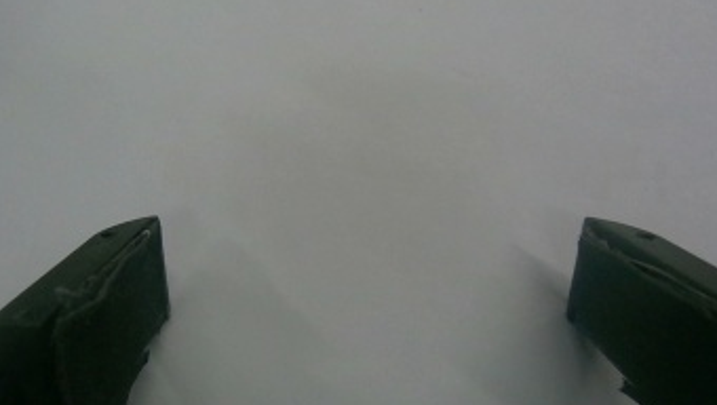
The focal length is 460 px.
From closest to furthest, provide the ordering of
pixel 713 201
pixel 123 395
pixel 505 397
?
pixel 123 395 → pixel 505 397 → pixel 713 201

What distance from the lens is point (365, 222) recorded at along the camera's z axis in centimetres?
12.0

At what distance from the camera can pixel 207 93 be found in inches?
5.28

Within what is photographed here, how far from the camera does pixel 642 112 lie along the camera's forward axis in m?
0.140

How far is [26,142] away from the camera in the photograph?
12.3 centimetres

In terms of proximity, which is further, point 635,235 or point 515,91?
point 515,91

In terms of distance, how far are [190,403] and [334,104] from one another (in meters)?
0.087

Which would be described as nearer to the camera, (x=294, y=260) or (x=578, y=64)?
(x=294, y=260)

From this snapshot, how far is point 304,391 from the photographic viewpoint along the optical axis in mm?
99

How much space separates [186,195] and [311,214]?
0.034 metres

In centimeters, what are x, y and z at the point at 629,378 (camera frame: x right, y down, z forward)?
(4.4, 2.9, 7.6)

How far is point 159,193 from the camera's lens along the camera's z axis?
0.393ft

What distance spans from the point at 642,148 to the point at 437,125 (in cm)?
5.8

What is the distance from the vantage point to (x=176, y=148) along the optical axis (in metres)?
0.126

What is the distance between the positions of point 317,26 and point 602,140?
0.299 ft

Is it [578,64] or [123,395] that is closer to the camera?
[123,395]

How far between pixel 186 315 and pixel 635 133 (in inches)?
5.22

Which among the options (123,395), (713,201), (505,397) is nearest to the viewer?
(123,395)

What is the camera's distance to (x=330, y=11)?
0.148 meters

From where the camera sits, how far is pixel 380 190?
0.410ft

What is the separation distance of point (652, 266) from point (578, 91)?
0.278 feet

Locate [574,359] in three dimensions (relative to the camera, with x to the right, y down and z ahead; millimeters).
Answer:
(51, 37, 110)

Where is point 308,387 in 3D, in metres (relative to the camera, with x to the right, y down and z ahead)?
(-0.011, 0.041, 0.100)
